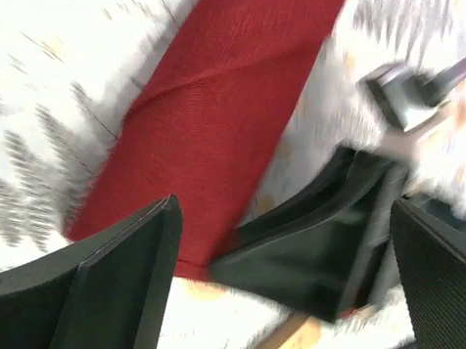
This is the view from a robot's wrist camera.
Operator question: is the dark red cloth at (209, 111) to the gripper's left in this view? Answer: Yes.
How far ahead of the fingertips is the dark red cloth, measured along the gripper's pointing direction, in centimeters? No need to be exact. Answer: 8 cm.
